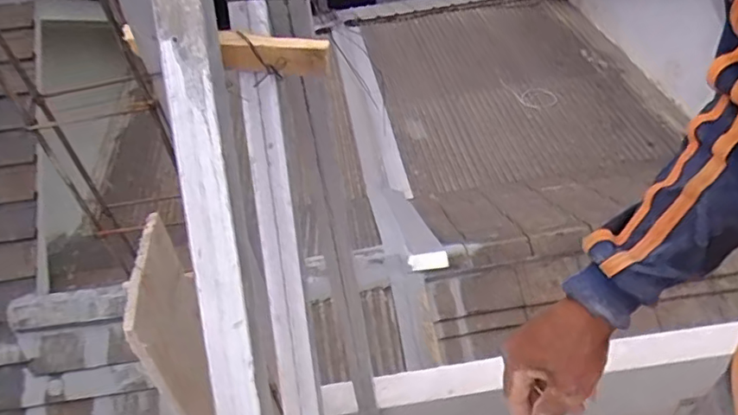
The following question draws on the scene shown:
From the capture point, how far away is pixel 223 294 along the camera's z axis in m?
0.424

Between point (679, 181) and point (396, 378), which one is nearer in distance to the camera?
point (679, 181)

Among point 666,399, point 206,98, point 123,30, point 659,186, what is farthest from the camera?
point 666,399

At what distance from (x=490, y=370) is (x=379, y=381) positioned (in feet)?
0.824

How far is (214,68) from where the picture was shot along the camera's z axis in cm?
40.9

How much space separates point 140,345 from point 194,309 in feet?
0.661

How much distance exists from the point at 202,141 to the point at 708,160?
1.200 ft

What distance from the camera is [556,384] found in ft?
1.554

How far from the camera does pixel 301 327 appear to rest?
573mm

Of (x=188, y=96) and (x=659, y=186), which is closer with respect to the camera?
(x=188, y=96)

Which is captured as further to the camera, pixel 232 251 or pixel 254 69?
pixel 254 69

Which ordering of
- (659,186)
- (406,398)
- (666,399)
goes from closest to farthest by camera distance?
(659,186)
(406,398)
(666,399)

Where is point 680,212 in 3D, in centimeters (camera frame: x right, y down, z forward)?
(23.0, 0.4, 43.1)

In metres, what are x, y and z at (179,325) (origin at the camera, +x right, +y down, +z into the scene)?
(-0.260, 0.162, 0.799)

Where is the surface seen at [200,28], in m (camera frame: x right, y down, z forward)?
(-0.116, -0.124, 0.402)

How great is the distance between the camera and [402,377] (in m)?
1.325

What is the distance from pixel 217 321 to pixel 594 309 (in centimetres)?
28.9

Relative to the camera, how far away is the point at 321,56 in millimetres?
525

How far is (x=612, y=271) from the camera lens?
0.438 meters

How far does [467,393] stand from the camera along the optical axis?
130.7 cm

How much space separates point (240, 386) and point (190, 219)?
0.432ft

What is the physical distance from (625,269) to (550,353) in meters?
0.091

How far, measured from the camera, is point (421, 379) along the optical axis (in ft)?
4.355
